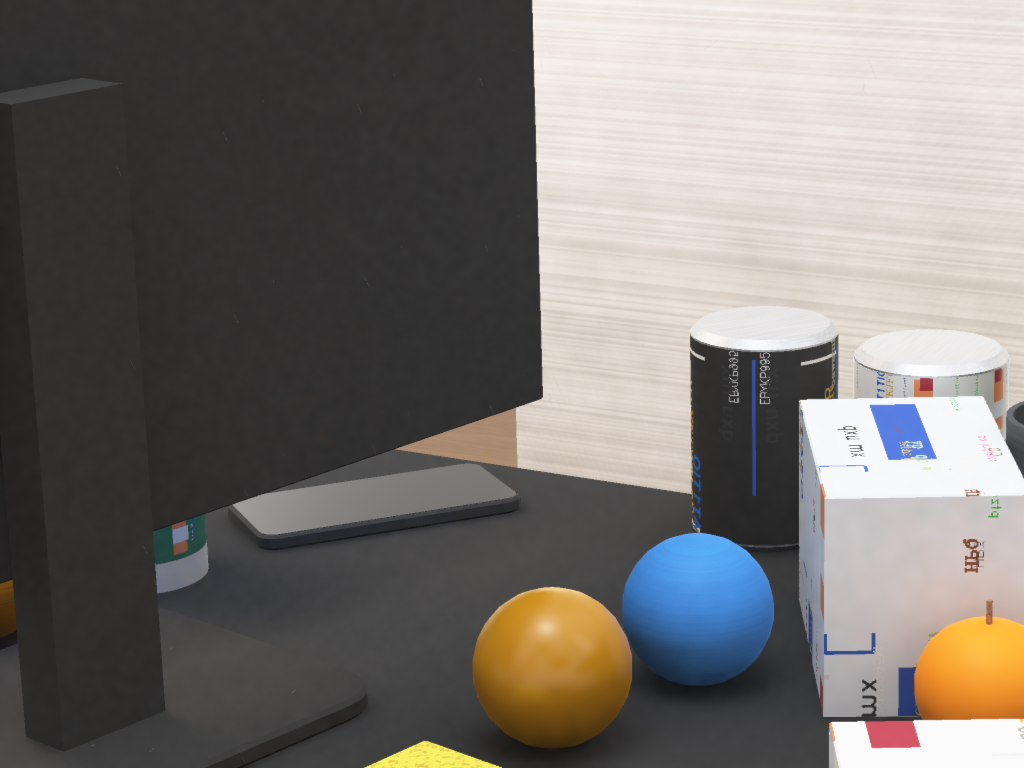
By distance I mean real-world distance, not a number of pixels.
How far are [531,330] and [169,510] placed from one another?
238 mm

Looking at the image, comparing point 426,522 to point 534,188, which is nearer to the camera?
point 534,188

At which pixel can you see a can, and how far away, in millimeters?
[754,418], 1333 millimeters

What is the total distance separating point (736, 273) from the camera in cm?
177.2

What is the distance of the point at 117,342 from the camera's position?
1.103 m

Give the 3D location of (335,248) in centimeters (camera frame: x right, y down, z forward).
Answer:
(-8.0, -6.1, 122.4)

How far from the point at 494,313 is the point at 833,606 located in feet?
0.845

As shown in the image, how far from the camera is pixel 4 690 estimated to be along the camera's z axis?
118.4 centimetres

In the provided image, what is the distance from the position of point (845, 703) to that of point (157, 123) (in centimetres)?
38.0

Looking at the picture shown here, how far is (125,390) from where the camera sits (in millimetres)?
1111

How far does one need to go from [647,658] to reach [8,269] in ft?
1.061

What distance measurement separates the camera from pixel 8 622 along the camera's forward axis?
4.097 feet

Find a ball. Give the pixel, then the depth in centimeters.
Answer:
(697,609), 115.6 centimeters

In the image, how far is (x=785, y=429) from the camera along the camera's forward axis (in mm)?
1335

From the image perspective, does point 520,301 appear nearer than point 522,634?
No

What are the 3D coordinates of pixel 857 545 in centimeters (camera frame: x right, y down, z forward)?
(14.4, 6.7, 113.1)

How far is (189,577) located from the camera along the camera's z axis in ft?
4.376

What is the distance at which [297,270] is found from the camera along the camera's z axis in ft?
3.965
